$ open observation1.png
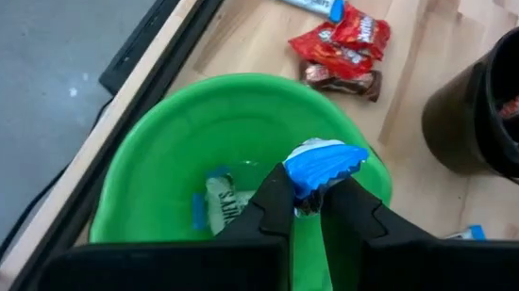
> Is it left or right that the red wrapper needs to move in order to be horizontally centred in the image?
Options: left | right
left
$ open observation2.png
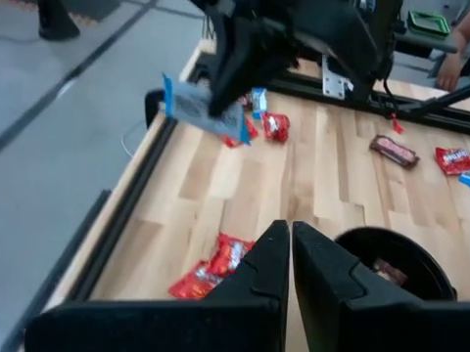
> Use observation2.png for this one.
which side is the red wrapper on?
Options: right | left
right
